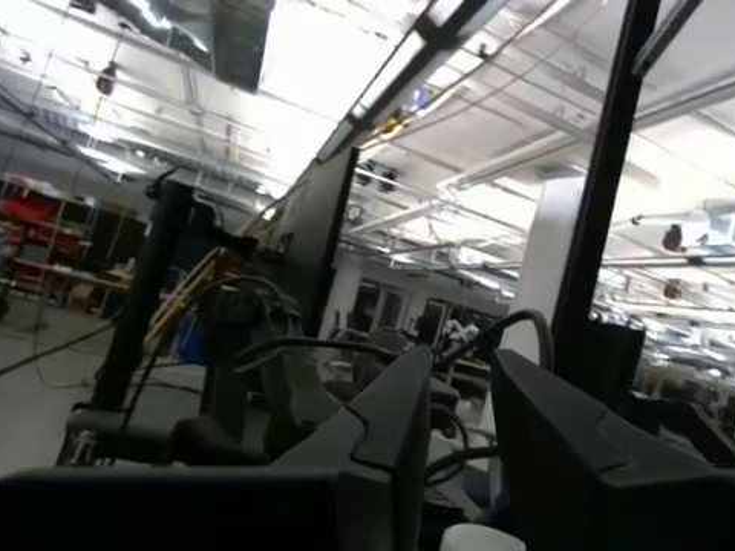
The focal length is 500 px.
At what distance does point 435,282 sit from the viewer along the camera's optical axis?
534.5cm

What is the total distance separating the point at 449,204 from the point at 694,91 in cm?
263.9

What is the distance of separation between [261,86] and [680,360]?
471.2cm

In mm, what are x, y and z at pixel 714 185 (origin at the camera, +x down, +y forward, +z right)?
(-674, 3461, 2596)

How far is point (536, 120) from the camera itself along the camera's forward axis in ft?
11.517

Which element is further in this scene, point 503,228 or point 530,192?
point 503,228

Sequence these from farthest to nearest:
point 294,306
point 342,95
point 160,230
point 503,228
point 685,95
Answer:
1. point 503,228
2. point 342,95
3. point 685,95
4. point 160,230
5. point 294,306

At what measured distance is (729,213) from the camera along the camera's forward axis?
11.964ft

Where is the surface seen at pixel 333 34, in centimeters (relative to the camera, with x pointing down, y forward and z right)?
(-153.1, 318.5, -21.2)

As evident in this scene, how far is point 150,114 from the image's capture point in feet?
16.420

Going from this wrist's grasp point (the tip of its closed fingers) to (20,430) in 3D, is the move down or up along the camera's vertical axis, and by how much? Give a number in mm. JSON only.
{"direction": "down", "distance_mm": 872}

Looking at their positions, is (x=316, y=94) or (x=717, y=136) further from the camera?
(x=316, y=94)

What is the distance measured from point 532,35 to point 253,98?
243.2 cm

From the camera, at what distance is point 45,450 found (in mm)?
2857

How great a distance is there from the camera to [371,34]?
3.063m

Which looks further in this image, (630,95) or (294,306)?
(630,95)

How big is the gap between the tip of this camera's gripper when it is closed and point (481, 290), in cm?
539.1

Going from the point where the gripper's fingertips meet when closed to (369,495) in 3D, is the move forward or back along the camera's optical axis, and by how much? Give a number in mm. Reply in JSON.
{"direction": "back", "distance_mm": 62}

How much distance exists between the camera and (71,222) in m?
5.003

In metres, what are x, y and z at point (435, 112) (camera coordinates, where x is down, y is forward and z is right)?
(-1.276, 3.857, 0.539)

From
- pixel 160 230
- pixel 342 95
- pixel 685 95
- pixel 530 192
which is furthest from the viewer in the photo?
pixel 530 192

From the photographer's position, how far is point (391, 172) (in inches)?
199.97

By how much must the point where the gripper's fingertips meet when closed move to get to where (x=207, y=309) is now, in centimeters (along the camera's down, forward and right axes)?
(1.9, 46.8, -19.9)

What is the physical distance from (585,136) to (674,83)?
31.21 inches

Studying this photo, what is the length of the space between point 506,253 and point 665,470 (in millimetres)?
5221

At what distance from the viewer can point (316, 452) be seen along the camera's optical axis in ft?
0.210

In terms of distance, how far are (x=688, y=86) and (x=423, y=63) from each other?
1.578 meters
